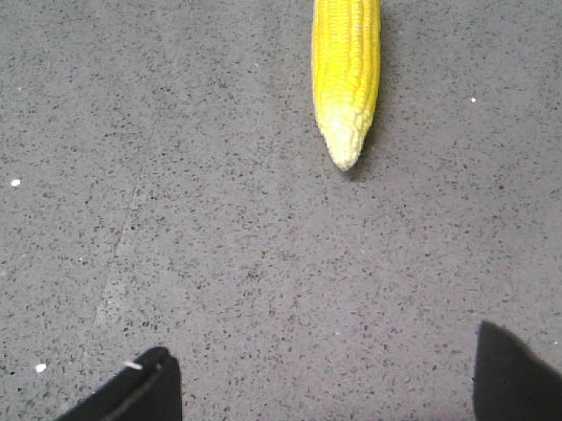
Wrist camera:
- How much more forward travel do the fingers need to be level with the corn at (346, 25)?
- Roughly 28.4 centimeters ahead of the tips.
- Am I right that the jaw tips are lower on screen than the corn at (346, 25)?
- Yes.
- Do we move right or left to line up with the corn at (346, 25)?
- Confirmed: right.
